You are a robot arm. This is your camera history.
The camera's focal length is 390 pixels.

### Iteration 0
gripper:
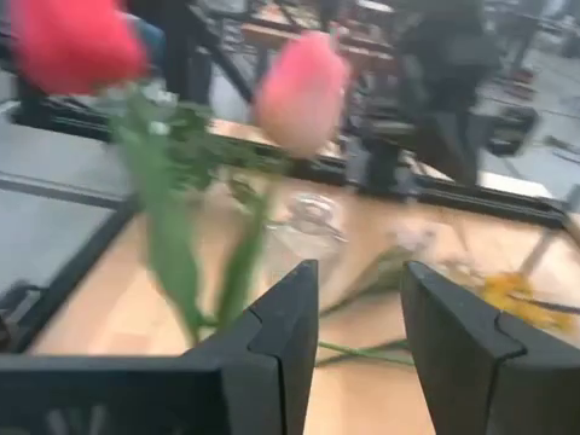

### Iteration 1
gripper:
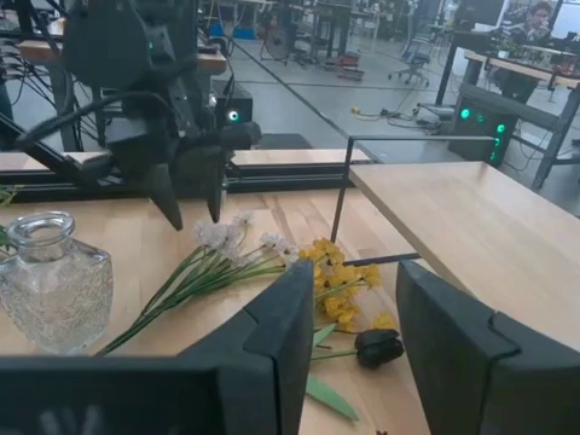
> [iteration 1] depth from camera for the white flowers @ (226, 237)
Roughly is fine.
Around 51 centimeters
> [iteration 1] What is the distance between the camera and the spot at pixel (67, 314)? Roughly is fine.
Around 34 centimeters
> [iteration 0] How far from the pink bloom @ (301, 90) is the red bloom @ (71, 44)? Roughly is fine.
Around 8 centimeters
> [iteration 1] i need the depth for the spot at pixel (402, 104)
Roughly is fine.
Around 426 centimeters
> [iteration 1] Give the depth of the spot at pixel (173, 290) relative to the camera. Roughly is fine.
Around 43 centimeters
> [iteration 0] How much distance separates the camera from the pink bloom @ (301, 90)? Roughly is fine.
Around 14 centimeters
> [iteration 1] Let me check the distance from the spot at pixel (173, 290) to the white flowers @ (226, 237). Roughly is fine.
Around 10 centimeters
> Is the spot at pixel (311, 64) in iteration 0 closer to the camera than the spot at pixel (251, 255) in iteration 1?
Yes
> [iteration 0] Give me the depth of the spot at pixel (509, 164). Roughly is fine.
Around 301 centimeters
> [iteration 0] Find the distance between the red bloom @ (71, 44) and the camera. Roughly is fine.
Around 14 centimeters
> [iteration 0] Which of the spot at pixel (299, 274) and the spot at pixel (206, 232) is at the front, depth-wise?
The spot at pixel (299, 274)
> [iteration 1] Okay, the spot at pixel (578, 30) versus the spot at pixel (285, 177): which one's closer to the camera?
The spot at pixel (285, 177)
